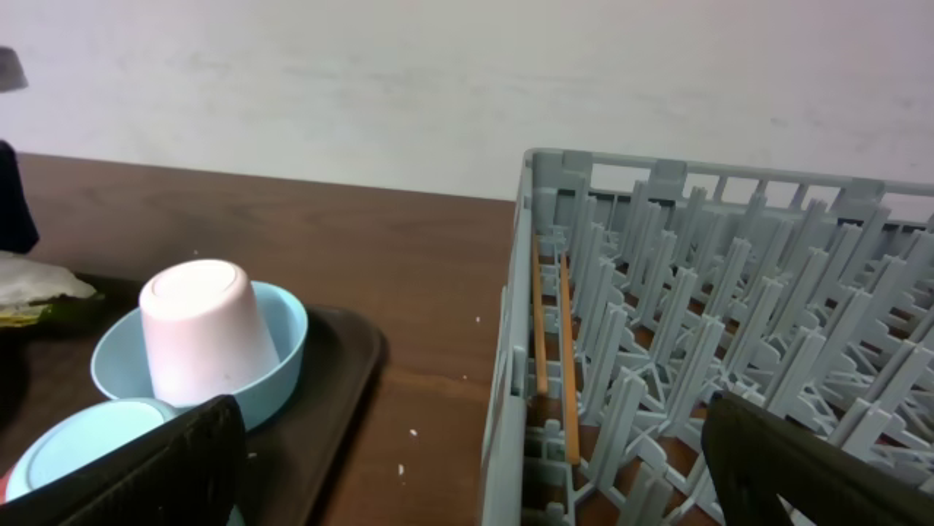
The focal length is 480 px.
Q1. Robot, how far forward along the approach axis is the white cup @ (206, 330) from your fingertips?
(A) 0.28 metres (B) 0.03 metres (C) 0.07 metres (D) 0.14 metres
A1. (D)

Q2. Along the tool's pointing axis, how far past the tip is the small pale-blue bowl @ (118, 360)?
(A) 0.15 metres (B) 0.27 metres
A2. (A)

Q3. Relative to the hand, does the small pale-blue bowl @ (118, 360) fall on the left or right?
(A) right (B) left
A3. (B)

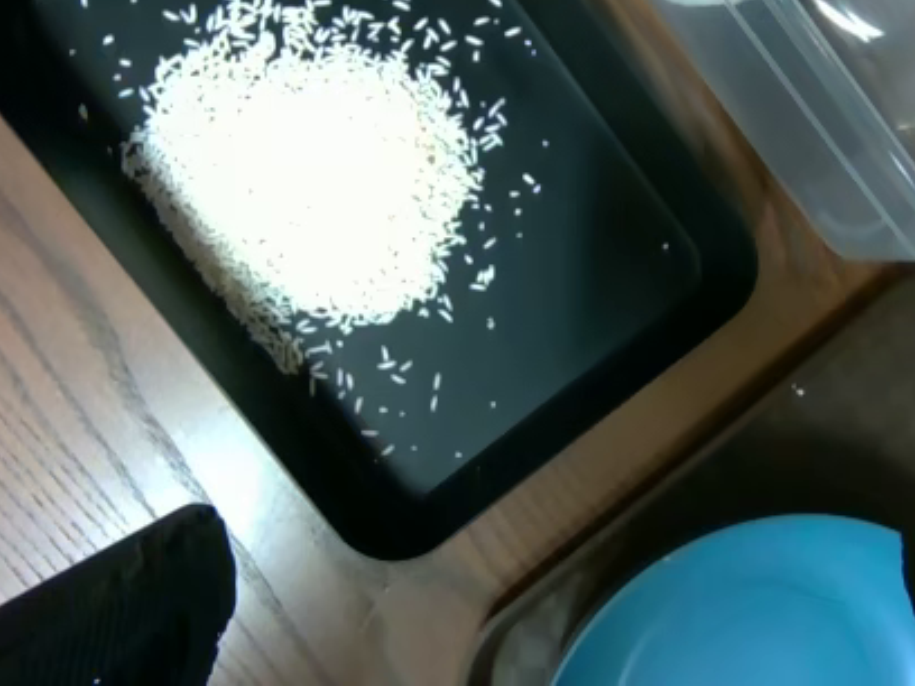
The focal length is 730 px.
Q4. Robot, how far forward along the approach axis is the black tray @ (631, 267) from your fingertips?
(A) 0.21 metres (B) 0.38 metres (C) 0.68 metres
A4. (A)

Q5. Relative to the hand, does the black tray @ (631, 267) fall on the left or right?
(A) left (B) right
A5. (B)

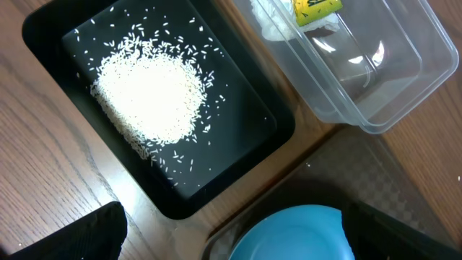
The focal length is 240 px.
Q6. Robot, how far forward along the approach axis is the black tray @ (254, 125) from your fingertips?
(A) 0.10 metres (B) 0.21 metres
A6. (B)

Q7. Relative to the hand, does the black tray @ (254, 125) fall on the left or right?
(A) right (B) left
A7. (A)

